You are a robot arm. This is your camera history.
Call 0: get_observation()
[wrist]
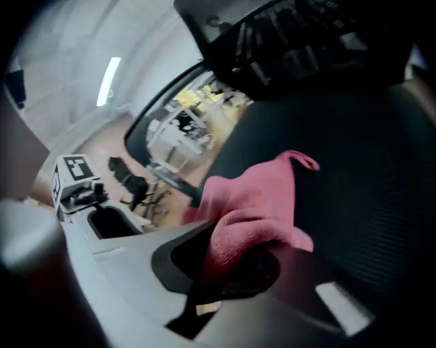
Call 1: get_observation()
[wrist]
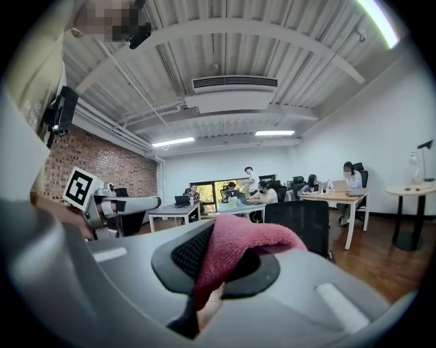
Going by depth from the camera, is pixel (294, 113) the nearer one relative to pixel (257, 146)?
yes
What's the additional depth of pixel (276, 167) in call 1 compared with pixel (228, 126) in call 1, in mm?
708 mm
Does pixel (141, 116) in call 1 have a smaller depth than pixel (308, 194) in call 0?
no
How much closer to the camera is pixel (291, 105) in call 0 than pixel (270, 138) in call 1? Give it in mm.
2961 mm
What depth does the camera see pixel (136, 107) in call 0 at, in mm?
2343 mm
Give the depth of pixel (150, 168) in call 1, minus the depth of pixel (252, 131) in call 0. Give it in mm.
2914 mm
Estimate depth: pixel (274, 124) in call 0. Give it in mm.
179 mm
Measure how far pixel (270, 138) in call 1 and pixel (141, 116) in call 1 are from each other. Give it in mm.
3625 mm
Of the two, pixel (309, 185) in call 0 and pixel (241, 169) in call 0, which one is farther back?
pixel (241, 169) in call 0
